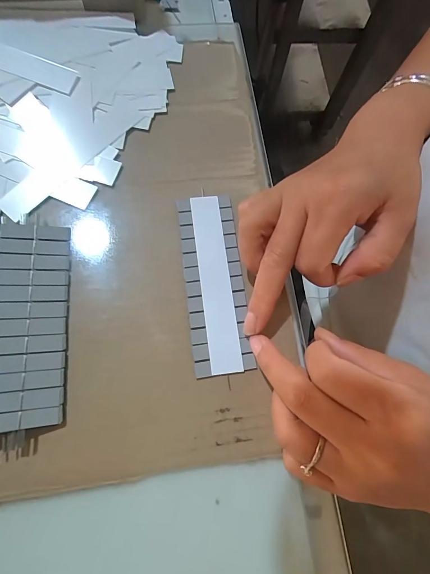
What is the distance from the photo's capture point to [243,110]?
0.861 ft

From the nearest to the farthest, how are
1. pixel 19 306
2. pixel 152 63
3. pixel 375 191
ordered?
pixel 375 191 < pixel 19 306 < pixel 152 63

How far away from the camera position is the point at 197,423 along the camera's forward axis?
193 mm

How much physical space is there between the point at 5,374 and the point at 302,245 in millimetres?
188

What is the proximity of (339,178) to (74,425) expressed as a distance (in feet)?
0.689

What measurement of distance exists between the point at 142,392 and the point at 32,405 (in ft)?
0.203

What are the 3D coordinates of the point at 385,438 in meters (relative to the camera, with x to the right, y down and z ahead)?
(0.079, 0.070, 0.144)

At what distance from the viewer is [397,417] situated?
14.3 centimetres

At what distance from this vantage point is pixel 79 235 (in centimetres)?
22.0

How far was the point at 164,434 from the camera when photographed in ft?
0.626

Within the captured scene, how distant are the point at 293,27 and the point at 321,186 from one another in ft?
2.847

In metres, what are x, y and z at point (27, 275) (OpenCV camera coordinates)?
(-0.121, -0.007, 0.202)

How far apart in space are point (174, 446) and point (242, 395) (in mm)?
51

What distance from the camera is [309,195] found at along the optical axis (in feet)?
0.592

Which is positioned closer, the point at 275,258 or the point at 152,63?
the point at 275,258

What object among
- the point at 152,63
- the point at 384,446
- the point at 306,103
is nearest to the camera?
the point at 384,446

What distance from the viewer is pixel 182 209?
23.1 centimetres

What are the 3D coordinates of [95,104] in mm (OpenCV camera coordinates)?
(-94, -143, 246)

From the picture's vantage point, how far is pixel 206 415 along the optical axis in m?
0.195

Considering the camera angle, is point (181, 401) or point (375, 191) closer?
point (375, 191)

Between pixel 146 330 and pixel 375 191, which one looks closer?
pixel 375 191

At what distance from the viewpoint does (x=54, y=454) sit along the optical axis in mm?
182

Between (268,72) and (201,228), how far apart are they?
94.1cm
